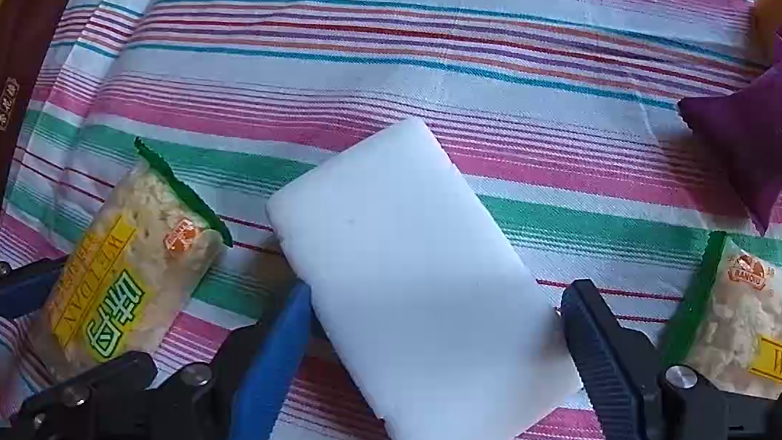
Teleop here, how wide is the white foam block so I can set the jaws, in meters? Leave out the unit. 0.056
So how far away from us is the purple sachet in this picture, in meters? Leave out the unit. 0.119
